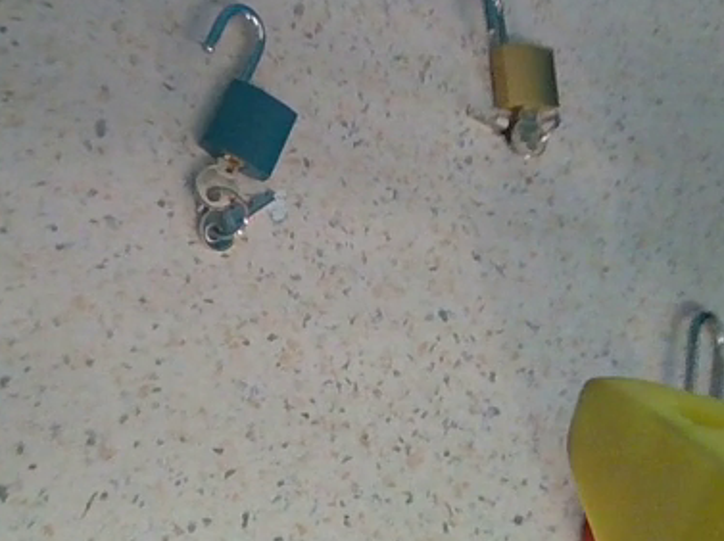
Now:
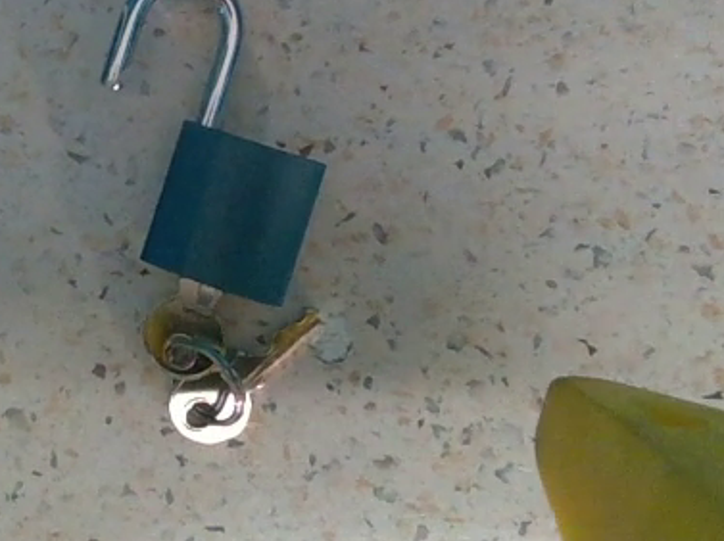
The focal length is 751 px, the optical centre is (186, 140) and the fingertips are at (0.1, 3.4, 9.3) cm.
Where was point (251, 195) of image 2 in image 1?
[265, 119]
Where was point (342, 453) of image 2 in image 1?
[276, 269]
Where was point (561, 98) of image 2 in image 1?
[387, 119]
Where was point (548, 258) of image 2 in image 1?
[375, 190]
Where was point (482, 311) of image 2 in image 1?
[346, 210]
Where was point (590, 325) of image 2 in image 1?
[389, 226]
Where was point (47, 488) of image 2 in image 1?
[120, 264]
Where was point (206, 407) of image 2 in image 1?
[217, 229]
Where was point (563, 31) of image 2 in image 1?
[391, 89]
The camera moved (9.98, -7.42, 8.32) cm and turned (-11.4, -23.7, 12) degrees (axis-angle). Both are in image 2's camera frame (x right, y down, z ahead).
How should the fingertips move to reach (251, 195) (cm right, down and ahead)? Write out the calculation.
In image 1: (265, 119)
Lens distortion: small
Corrected for the turn = (265, 119) rotated by (11.4, 23.7, -12) degrees = (596, -105)
Disparity in x = 596 − 251 = 345 px
Pixels from centre = 596 − 186 = 410 px
Depth = (focal length × move right − pixels from centre × move ahead) / disparity = (751 × 9.98 − 410 × 8.32) / 345 = (7494.98 − 3411.2) / 345 = 4083.78 / 345 = 11.8 cm
Right of the camera = (x − centre x) × depth / focal length = (251 − 186) × 11.8 / 751 = 1.0 cm
Down from the camera = (y − centre y) × depth / focal length = (195 − 140) × 11.8 / 751 = 0.9 cm
Offset = (right, down, depth) − fingertips = (1.0, 0.9, 11.8) − (0.1, 3.4, 9.3) = (0.9, -2.5, 2.5) cm
Between the fingers? no
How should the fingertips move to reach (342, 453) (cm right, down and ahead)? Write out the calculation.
In image 1: (276, 269)
Lens distortion: small
Corrected for the turn = (276, 269) rotated by (11.4, 23.7, -12) degrees = (638, 65)
Disparity in y = 65 − 453 = -388 px
Pixels from centre = 65 − 140 = -75 px
Depth = (focal length × move down − pixels from centre × move ahead) / disparity = (751 × (-7.42) − (-75) × 8.32) / (-388) = (-5572.42 − (-624)) / (-388) = -4948.42 / (-388) = 12.8 cm
Right of the camera = (x − centre x) × depth / focal length = (342 − 186) × 12.8 / 751 = 2.7 cm
Down from the camera = (y − centre y) × depth / focal length = (453 − 140) × 12.8 / 751 = 5.3 cm
Offset = (right, down, depth) − fingertips = (2.7, 5.3, 12.8) − (0.1, 3.4, 9.3) = (2.6, 1.9, 3.5) cm
Between the fingers? no
